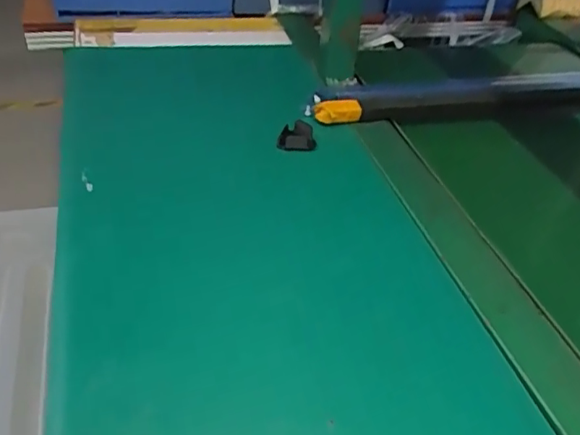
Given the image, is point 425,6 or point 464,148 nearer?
point 464,148

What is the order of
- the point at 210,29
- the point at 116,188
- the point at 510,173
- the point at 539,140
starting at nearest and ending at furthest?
1. the point at 510,173
2. the point at 539,140
3. the point at 210,29
4. the point at 116,188

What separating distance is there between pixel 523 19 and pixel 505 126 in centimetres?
40.6

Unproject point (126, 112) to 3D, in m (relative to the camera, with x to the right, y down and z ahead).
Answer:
(-0.272, -0.175, 0.899)

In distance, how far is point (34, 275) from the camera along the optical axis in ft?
3.023

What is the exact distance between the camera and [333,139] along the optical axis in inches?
22.85

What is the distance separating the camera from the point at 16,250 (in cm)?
97.8

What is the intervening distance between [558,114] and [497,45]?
32.1 centimetres

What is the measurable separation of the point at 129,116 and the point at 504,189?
0.603 m

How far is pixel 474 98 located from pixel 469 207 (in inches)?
5.07

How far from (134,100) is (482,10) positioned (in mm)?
630

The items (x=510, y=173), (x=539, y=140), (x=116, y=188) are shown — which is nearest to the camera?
(x=510, y=173)

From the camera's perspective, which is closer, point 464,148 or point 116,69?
point 464,148

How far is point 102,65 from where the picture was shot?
75.8 cm

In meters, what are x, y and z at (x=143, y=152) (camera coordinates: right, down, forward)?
(-0.268, -0.119, 0.993)

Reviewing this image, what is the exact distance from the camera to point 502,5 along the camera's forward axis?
0.974 metres

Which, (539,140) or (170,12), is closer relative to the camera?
(539,140)

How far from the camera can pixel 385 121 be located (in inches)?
23.99

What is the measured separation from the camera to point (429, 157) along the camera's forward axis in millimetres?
649

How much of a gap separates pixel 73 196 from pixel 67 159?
7.3cm

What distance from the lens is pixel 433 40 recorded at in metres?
0.976

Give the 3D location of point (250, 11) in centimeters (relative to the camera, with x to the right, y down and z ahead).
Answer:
(-6.4, -33.7, 88.4)

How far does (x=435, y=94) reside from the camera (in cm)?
63.0
